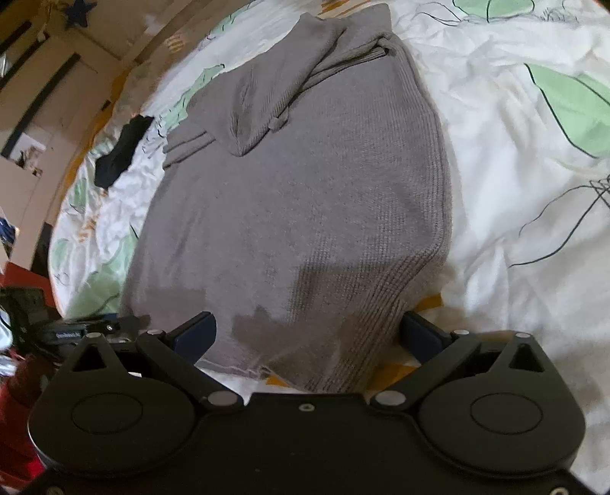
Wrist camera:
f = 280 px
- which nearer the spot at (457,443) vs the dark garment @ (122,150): The spot at (457,443).
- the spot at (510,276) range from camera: 4.4 in.
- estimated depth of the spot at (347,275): 7.2 in.
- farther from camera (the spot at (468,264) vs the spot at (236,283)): The spot at (236,283).
